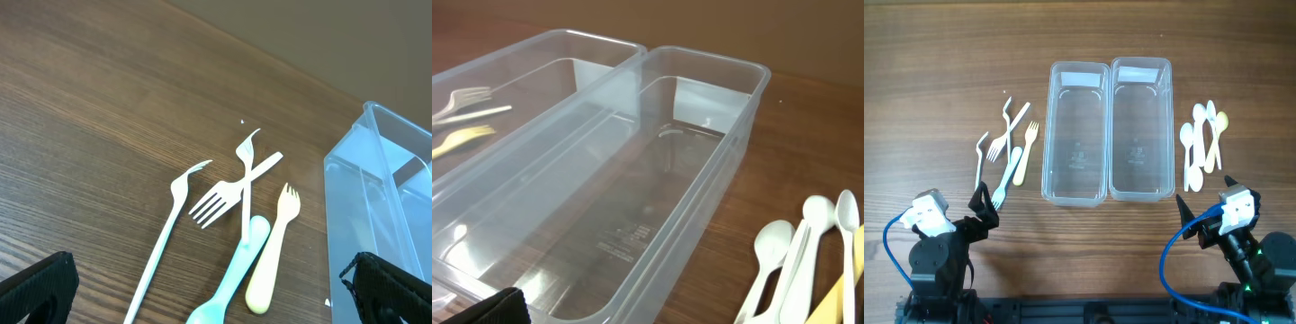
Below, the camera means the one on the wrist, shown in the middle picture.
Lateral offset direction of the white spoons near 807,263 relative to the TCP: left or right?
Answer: right
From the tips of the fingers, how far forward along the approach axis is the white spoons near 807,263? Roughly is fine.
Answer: around 0.15 m
